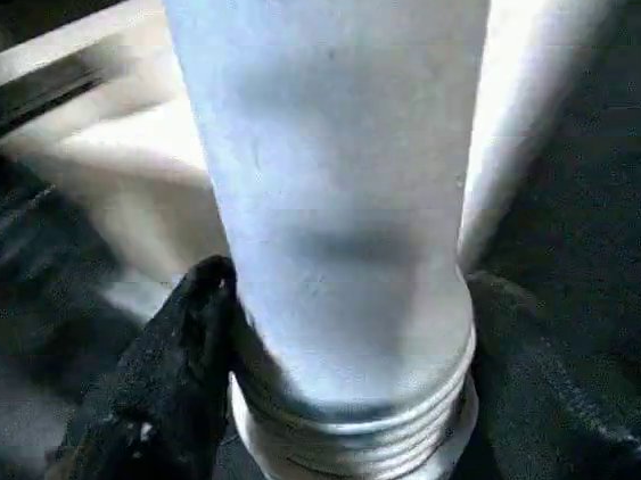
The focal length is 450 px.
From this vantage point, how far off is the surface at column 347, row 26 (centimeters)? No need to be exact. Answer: Maybe 5 centimeters.
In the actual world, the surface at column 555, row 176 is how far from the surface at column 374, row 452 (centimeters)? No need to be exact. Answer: They're about 13 centimeters apart.
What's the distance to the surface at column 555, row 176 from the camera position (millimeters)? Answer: 172 millimeters or so.
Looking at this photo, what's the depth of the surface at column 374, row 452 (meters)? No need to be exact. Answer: That's 0.09 meters.
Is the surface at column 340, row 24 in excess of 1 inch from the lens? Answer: yes
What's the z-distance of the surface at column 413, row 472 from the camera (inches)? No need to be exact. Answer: Approximately 4 inches.
